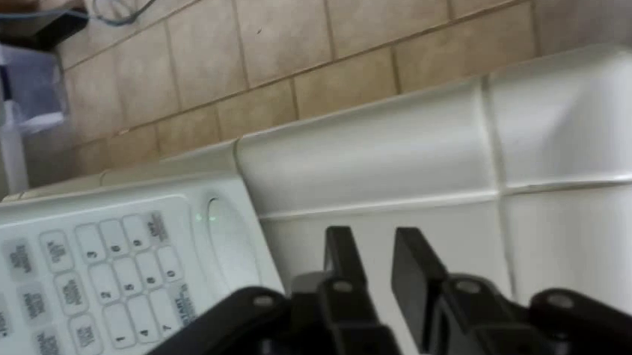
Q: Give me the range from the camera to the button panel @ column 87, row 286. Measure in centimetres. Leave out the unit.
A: 22
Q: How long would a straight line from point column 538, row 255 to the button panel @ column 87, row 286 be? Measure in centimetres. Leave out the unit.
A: 19
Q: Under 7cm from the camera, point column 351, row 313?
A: Nope
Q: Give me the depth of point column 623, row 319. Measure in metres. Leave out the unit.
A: 0.12
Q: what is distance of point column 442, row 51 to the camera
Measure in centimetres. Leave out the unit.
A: 127
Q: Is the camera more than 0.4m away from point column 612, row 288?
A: Nope
